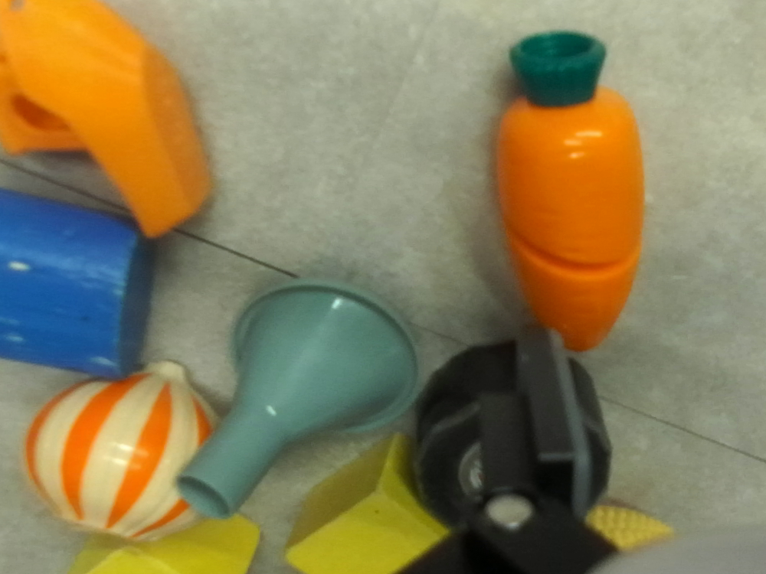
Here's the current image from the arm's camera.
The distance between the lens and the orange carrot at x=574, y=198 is 7 inches.
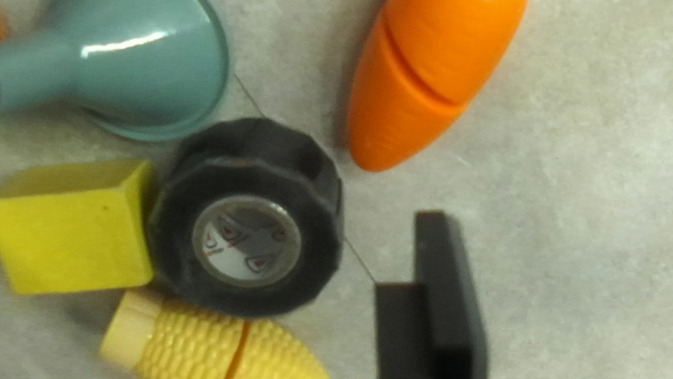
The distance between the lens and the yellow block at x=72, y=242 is 9 inches.
